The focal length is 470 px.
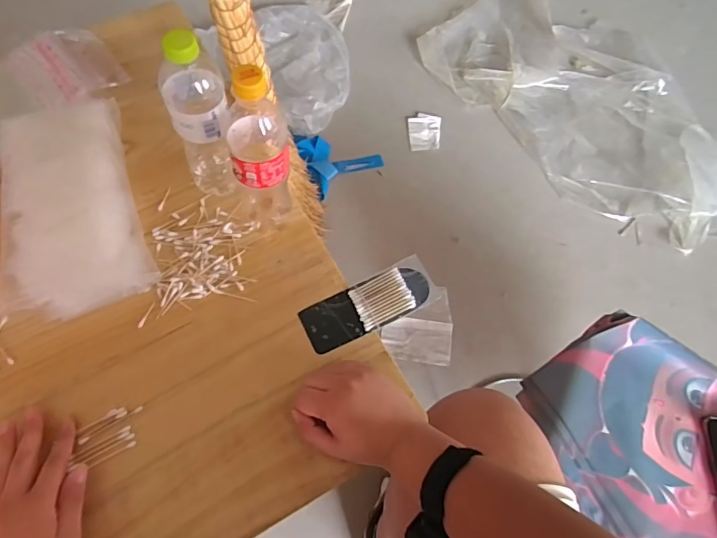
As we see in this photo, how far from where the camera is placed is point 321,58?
4.404ft

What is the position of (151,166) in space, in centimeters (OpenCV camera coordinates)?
(-28.4, -14.0, 62.6)

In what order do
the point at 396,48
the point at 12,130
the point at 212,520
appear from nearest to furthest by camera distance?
the point at 212,520, the point at 12,130, the point at 396,48

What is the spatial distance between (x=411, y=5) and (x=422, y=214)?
2.270 ft

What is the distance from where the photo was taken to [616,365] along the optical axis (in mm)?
633

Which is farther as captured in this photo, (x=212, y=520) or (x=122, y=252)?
(x=122, y=252)

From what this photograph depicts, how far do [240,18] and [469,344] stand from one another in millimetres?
854

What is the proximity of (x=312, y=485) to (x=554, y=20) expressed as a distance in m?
1.461

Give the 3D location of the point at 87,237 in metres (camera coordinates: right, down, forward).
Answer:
(-0.321, -0.037, 0.539)

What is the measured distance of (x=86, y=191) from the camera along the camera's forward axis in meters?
0.545

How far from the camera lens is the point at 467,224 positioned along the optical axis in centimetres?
117.7

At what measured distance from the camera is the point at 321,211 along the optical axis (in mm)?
1170

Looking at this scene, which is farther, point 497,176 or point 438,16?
point 438,16

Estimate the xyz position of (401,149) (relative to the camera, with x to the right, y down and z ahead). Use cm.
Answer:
(11.0, -31.6, 124.8)

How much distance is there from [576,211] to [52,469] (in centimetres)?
118.1

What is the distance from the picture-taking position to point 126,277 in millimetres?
546

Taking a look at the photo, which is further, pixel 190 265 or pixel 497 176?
pixel 497 176

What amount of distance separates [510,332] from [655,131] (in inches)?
26.49

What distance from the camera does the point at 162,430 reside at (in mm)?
495

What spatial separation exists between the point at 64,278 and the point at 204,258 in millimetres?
157

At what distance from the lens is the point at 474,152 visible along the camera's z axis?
4.062 ft

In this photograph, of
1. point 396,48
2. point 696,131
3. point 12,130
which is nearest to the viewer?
point 12,130

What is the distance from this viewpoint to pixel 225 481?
1.591ft
